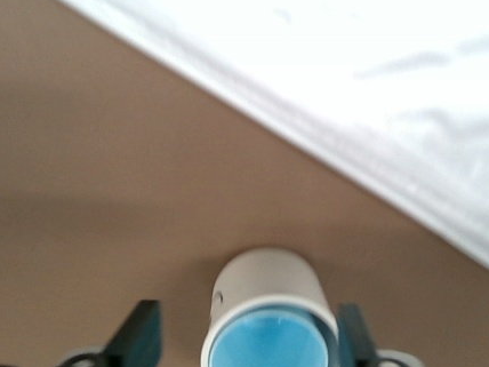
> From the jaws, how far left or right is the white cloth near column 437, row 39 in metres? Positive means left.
-0.127
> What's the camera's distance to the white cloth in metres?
0.322
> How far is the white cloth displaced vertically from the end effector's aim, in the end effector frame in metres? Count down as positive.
-0.141
